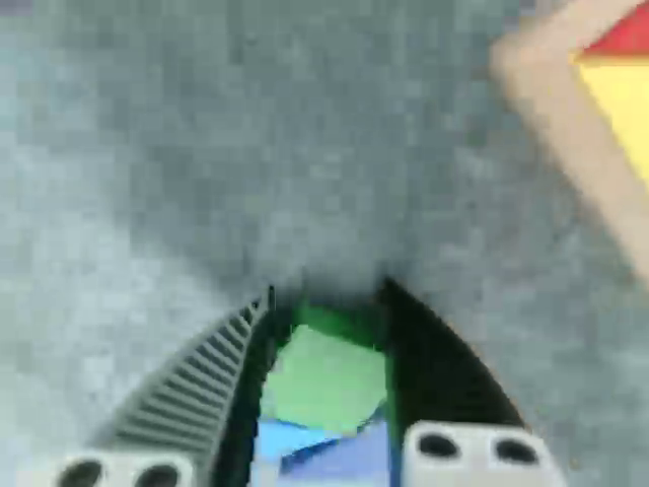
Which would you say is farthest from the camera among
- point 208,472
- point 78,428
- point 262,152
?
point 78,428

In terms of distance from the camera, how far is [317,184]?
0.345ft

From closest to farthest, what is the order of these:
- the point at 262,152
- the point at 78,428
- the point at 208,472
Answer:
the point at 208,472 < the point at 262,152 < the point at 78,428

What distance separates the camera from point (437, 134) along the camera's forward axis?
4.03 inches

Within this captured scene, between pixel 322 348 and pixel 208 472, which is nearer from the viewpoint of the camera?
pixel 208 472

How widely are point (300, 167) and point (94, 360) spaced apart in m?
0.080

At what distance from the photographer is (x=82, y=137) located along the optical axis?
99 millimetres

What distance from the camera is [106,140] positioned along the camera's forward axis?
0.100 metres

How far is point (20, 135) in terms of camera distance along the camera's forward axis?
0.323 ft

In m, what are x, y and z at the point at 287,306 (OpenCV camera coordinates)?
(-0.010, 0.016, 0.123)

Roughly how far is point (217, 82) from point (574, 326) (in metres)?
0.114

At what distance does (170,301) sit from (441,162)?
0.252ft

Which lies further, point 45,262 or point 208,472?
point 45,262

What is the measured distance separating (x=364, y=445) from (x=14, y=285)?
10.5 centimetres

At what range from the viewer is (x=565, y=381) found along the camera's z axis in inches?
5.55

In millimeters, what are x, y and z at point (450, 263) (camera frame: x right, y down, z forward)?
(32, 4, 116)

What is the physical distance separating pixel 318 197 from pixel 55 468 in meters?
0.071

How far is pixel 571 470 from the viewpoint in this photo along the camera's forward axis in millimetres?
167

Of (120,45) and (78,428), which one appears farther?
(78,428)

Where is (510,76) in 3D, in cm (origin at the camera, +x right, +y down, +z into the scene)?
(3.8, -3.5, 9.5)

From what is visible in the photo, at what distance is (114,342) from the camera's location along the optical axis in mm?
125

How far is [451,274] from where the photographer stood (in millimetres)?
118

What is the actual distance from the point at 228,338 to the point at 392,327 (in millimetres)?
39
